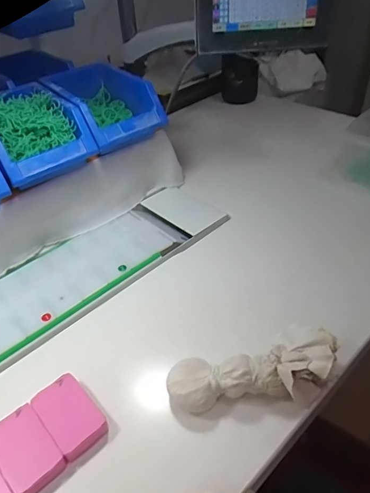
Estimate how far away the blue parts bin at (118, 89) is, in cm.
62.6
